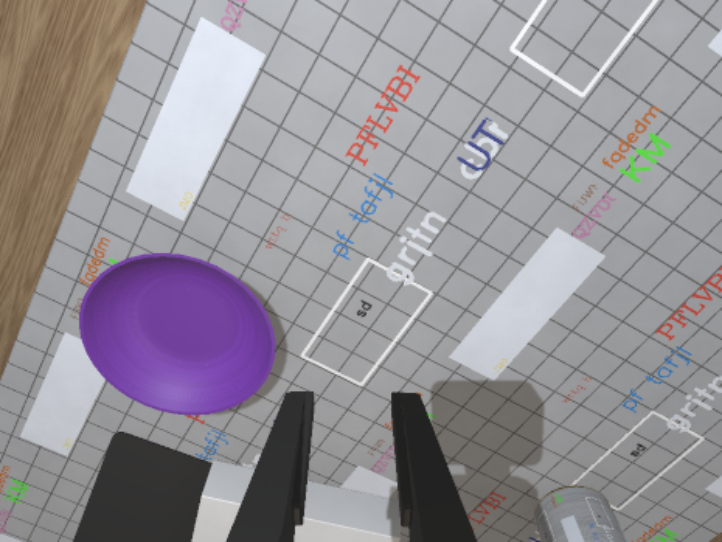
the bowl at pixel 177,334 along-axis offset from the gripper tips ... 10.1 inches.
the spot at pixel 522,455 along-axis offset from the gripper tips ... 9.9 inches.
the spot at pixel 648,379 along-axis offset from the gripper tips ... 9.8 inches.
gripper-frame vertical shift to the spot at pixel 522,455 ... 12.6 inches down.
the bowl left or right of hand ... Left.
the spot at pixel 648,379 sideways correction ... 10.2 inches right.
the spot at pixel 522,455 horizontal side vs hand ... Right.
